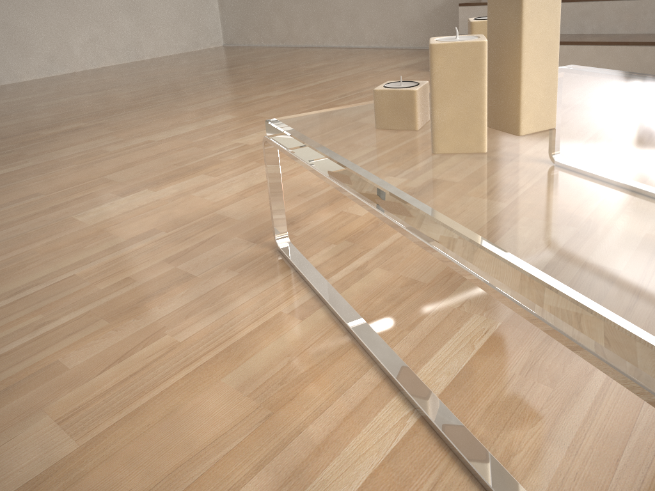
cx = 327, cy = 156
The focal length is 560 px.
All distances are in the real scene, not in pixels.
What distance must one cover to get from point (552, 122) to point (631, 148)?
12cm

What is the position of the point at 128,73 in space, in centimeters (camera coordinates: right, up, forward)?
(-126, 52, 356)

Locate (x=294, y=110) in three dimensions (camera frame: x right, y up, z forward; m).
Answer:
(-0.13, 0.18, 2.15)

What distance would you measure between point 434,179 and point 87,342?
55cm

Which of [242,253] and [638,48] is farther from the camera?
[638,48]

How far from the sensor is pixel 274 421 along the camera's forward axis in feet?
2.06

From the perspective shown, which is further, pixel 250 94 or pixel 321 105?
pixel 250 94

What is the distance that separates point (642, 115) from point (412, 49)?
285cm

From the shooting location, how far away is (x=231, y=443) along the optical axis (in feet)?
1.98

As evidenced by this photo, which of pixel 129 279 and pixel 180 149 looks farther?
pixel 180 149

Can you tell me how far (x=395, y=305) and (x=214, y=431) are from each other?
32cm

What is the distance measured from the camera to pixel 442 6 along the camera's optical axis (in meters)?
3.40

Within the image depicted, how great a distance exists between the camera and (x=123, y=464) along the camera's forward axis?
59 cm

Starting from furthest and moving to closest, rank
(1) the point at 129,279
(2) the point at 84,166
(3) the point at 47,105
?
(3) the point at 47,105, (2) the point at 84,166, (1) the point at 129,279

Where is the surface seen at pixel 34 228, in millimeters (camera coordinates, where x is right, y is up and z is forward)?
(-642, -159, 1229)

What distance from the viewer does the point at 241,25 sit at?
4608 mm

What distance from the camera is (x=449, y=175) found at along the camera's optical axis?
2.03 ft

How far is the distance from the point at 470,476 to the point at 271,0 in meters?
4.10

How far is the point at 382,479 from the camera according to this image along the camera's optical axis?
55 cm

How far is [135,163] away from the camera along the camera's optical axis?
1.64m

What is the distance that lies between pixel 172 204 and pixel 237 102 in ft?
3.74

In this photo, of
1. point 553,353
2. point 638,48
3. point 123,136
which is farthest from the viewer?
point 638,48

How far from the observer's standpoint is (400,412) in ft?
2.06
